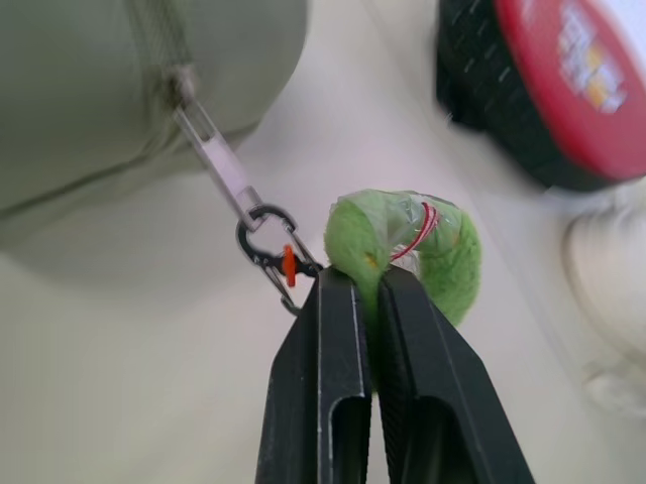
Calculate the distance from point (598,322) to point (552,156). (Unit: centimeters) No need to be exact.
17
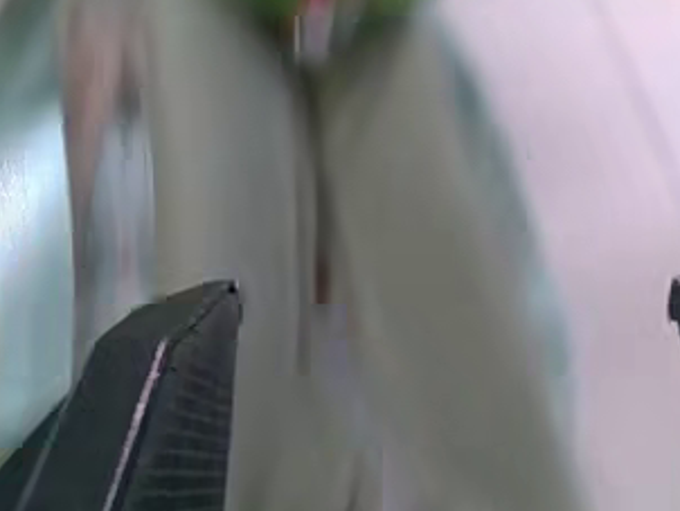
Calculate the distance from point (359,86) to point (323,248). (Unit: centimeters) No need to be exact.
3
